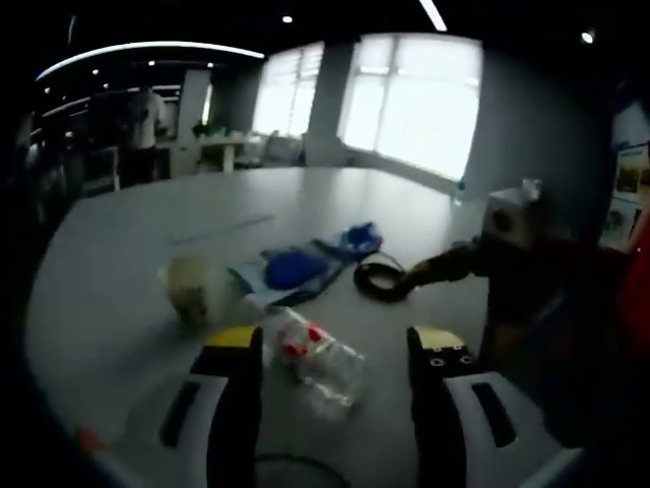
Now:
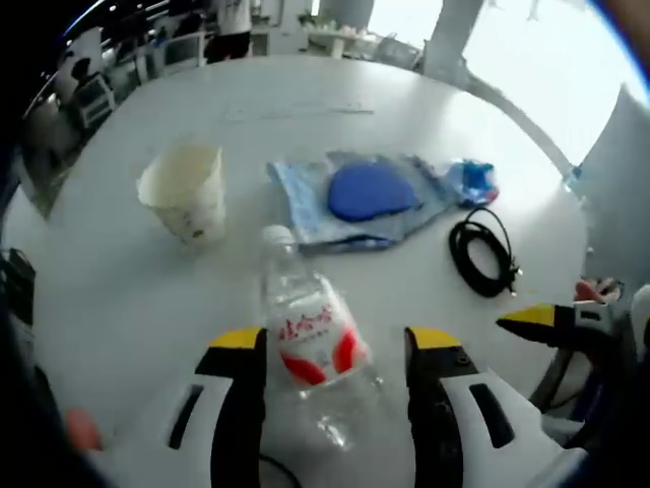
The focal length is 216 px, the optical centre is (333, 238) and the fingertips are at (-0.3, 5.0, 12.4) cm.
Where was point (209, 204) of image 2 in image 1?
[208, 291]
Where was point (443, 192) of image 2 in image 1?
[339, 254]
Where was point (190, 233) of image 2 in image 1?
[198, 311]
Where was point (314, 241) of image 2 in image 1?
[270, 302]
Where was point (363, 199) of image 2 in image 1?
[292, 273]
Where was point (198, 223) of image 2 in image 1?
[204, 303]
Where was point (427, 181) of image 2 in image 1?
[327, 251]
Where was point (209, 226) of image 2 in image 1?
[209, 306]
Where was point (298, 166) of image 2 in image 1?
[245, 265]
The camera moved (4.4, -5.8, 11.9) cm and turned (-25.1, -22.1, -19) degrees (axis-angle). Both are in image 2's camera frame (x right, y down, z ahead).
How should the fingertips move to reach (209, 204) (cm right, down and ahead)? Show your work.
In image 1: (208, 291)
Lens distortion: too large to triangulate
Depth ~ 14.0 cm
Right of the camera ~ -9.2 cm
Down from the camera ~ -2.5 cm
Offset = (right, down, depth) - fingertips = (-9.2, -2.5, 14.0) - (-0.3, 5.0, 12.4) = (-8.9, -7.5, 1.6) cm
Between the fingers? no
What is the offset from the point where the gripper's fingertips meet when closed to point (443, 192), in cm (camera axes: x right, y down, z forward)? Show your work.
In image 1: (339, 254)
Lens distortion: too large to triangulate
Depth ~ 25.2 cm
Right of the camera ~ 14.3 cm
Down from the camera ~ -6.0 cm
Offset = (right, down, depth) - fingertips = (14.3, -6.0, 25.2) - (-0.3, 5.0, 12.4) = (14.6, -11.0, 12.8) cm
Between the fingers? no
